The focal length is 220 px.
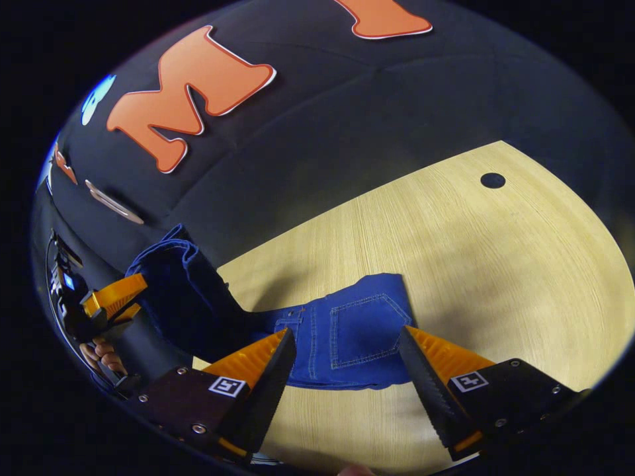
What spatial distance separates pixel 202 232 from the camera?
60.9cm

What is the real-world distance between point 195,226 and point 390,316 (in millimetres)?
604

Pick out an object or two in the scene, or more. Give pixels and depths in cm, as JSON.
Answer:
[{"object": "jeans", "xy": [345, 336], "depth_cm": 27.0}]

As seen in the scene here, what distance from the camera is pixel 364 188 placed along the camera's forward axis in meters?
0.498

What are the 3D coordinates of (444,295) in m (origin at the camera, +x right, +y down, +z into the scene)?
(0.169, 0.089, 0.238)

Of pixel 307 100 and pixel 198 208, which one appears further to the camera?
pixel 198 208

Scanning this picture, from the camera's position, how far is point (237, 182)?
1.495 feet

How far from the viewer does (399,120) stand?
335 millimetres

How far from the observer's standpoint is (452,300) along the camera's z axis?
0.740 ft

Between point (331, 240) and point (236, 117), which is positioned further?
point (331, 240)

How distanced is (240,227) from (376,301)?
464 millimetres

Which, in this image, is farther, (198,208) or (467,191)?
(198,208)

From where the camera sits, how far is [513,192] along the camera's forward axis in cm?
25.1

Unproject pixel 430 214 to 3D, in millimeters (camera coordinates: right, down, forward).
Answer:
(208, -51, 352)

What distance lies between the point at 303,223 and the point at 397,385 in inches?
19.96

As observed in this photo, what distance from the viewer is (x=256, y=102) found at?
11.38 inches

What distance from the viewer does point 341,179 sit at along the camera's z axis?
0.472 meters

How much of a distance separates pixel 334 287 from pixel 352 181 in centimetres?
27.8
